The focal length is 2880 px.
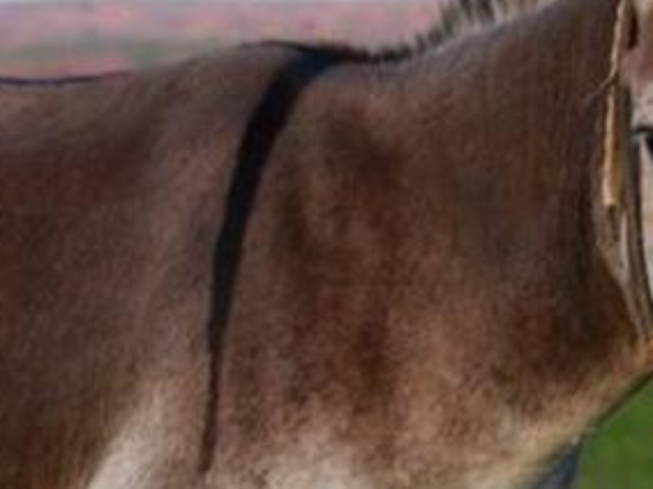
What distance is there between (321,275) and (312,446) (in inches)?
12.7

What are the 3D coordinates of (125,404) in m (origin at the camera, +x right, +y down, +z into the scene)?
(-0.36, 0.29, 5.21)

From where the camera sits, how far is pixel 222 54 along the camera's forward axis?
5573 millimetres

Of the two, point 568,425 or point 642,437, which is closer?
point 568,425

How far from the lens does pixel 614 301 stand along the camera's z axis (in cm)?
501

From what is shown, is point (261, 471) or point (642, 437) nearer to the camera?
point (261, 471)

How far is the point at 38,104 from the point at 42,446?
86cm

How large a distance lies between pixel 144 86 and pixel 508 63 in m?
0.80

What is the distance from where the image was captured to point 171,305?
5.21m

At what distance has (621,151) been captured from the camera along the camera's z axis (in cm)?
472

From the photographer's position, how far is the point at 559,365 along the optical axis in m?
5.09

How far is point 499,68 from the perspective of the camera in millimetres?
5249

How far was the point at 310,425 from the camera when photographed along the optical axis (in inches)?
199

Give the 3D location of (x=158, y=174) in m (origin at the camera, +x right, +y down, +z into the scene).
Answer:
(-0.32, -0.13, 5.41)

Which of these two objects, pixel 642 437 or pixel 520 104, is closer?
pixel 520 104

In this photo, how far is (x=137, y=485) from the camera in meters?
5.10

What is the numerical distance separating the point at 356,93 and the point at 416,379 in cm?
61

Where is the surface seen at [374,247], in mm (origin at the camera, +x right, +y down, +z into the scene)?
(87, 6, 5187)

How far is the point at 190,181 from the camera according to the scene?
210 inches

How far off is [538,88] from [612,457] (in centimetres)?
1208

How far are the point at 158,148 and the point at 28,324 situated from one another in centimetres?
41
